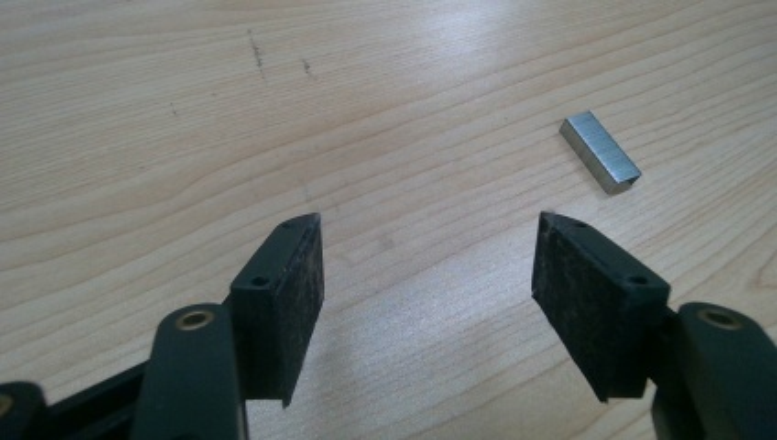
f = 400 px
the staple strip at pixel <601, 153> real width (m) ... 0.016
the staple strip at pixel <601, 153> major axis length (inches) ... 1.5
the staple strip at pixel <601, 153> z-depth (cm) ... 15.9
